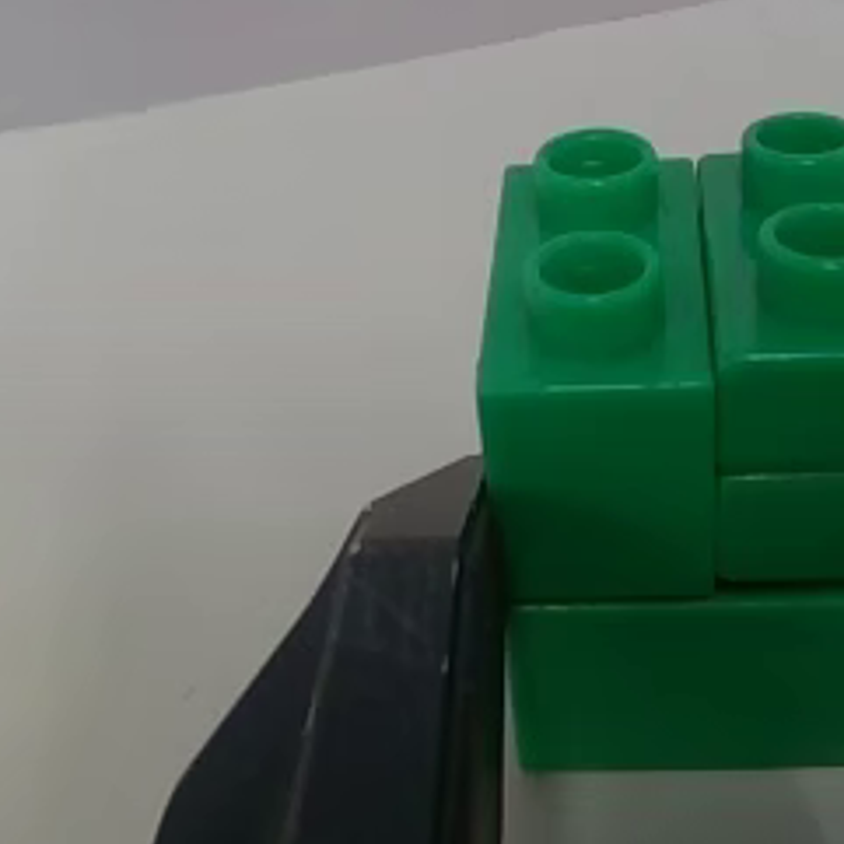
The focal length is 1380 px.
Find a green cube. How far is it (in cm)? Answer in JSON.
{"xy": [600, 348], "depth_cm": 8.9}
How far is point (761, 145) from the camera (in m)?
0.10
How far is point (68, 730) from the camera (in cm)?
11.4
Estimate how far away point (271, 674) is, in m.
0.08
